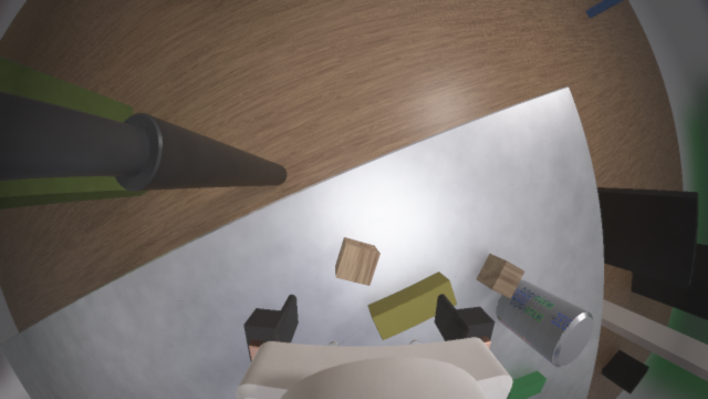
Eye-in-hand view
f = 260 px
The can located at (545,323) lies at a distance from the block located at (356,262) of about 21.0 cm.
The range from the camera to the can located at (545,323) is 19.4 cm.
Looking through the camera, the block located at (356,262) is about 23.0 cm away.
